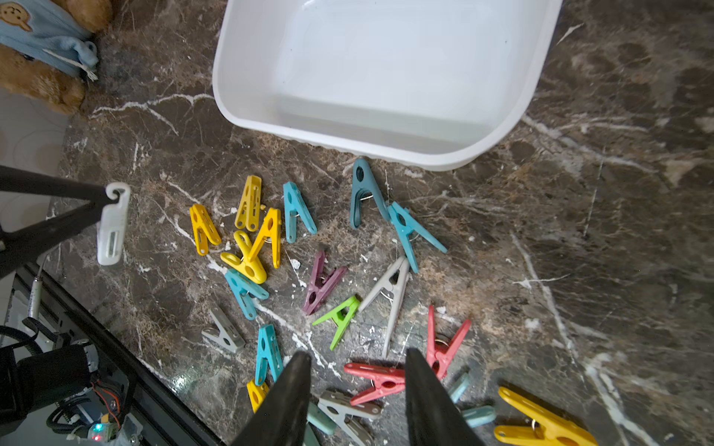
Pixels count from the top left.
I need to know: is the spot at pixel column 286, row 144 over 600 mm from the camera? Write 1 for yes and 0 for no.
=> 0
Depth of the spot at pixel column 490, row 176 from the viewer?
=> 193 mm
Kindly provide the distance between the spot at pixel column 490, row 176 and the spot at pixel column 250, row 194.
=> 224 mm
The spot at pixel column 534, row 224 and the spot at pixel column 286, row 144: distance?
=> 233 mm
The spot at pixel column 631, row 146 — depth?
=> 164 mm
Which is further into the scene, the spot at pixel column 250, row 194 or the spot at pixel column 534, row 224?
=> the spot at pixel column 250, row 194
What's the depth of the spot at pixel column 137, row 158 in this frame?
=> 362 mm
